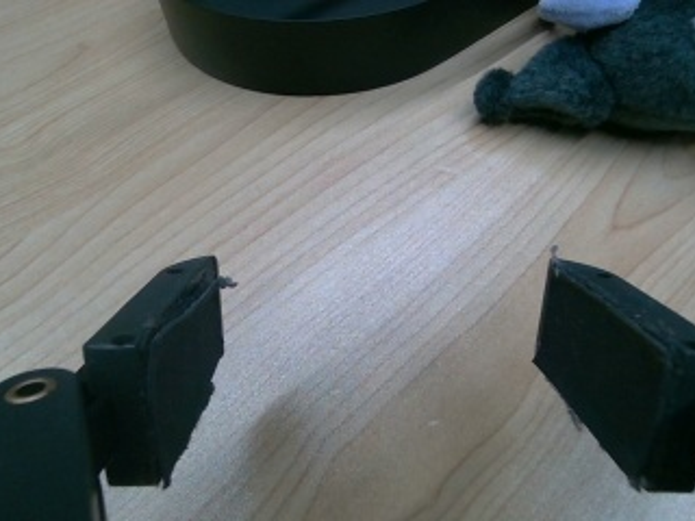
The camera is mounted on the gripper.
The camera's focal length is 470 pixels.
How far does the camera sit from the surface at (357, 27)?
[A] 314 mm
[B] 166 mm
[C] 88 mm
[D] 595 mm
B
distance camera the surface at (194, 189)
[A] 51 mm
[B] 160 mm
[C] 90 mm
B
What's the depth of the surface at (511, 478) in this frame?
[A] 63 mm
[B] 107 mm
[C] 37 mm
B
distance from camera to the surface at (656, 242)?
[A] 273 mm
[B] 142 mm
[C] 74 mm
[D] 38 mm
B
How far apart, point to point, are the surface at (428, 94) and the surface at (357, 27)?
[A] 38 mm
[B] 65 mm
A
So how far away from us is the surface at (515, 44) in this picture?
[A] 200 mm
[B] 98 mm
A
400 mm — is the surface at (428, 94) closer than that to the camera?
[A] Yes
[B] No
A
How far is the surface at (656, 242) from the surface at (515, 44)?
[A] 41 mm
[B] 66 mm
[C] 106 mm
C
